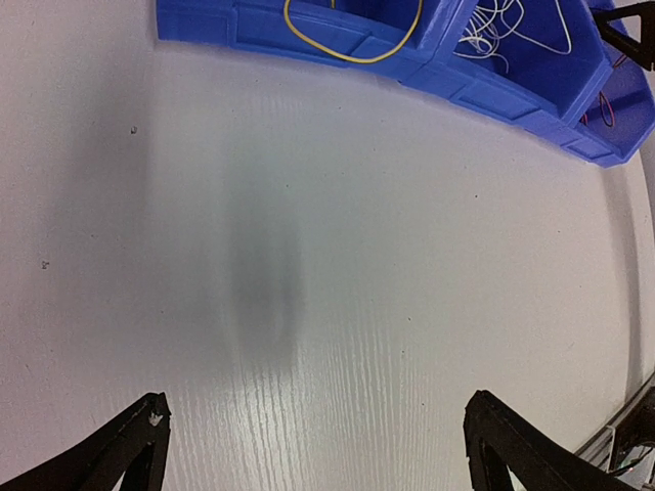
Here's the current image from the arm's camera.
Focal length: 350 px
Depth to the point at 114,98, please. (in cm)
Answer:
16.7 cm
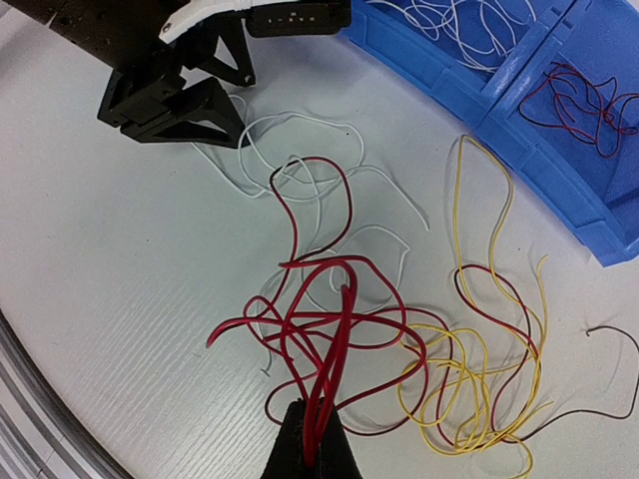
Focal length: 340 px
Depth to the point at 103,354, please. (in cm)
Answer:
20.1 cm
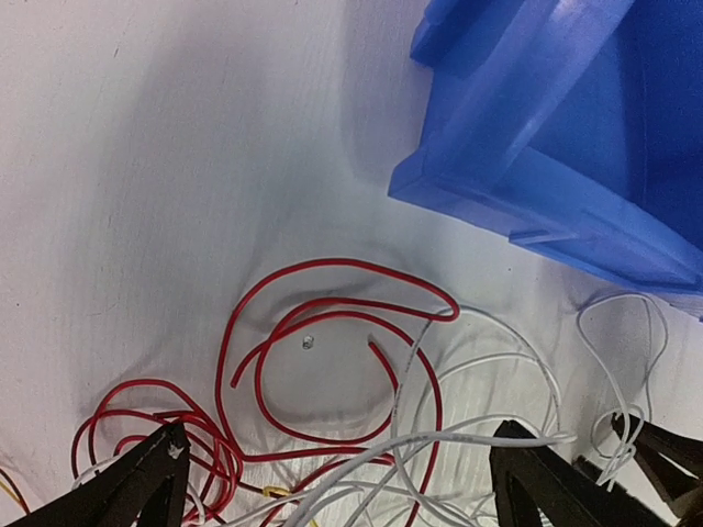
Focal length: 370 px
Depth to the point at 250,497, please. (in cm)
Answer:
11.4 cm
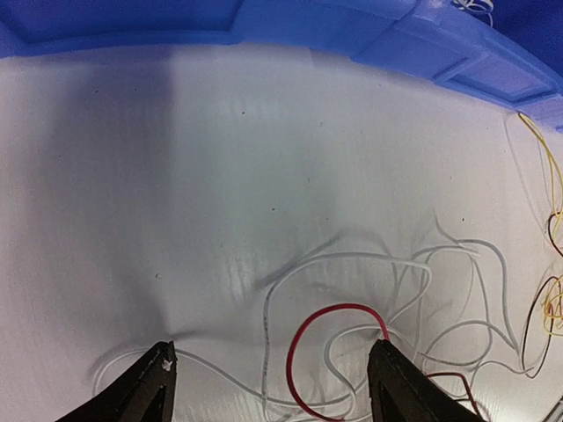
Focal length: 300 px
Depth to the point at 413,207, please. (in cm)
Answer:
12.8 cm
